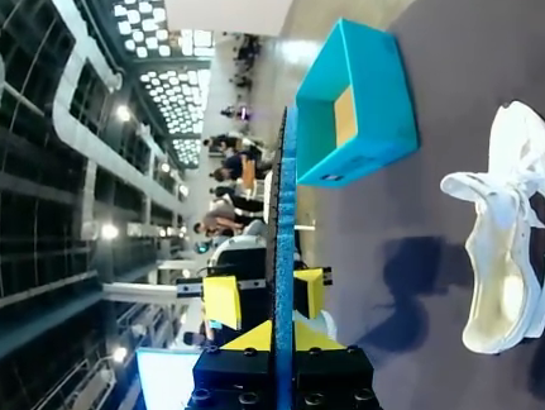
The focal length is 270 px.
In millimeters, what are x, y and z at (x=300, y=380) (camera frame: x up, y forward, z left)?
(-56, 71, -8)

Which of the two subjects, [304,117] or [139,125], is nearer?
[304,117]

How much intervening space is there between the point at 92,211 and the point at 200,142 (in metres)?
3.661

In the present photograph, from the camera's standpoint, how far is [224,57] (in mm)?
6772

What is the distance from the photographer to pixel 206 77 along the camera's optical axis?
22.414 ft

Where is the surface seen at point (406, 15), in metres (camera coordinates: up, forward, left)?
(0.432, 0.428, -0.290)

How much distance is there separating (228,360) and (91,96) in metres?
7.238

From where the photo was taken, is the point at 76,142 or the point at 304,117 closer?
the point at 304,117

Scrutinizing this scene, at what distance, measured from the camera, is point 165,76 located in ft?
21.803

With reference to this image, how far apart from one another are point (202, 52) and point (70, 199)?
16.544 feet

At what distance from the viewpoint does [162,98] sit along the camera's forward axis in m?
7.025

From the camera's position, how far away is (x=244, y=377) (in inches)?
2.81

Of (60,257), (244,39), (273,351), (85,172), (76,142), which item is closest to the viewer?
(273,351)

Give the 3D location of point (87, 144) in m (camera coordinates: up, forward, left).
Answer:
(1.503, 5.126, 4.396)

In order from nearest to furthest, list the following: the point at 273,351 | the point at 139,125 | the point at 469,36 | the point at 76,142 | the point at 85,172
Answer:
the point at 273,351, the point at 469,36, the point at 76,142, the point at 85,172, the point at 139,125

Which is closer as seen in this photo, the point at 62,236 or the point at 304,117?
the point at 304,117

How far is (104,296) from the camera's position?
5.497m

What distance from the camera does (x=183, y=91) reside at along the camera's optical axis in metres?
7.007

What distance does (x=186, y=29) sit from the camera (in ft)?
16.119

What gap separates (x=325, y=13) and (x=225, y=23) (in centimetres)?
311.4

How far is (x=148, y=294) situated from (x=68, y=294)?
2.071m

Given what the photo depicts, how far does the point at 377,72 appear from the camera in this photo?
44.8cm

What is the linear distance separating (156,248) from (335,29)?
7841 millimetres
